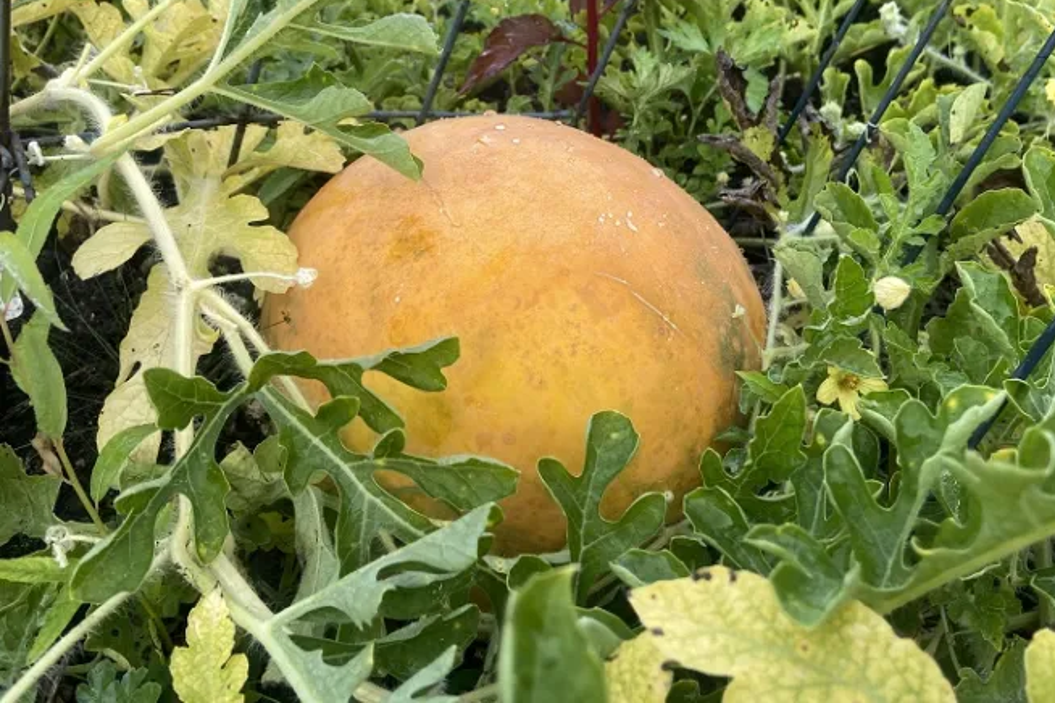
Question: Tell me how wide the ripe golden melon located at (529, 303) is. (in cm)
Answer: Probably around 20.2 cm.

Question: Work out how far the yellowing leaf located at (202, 220) is from the camera's viewpoint. (in cm)
Answer: Around 84.3 cm.

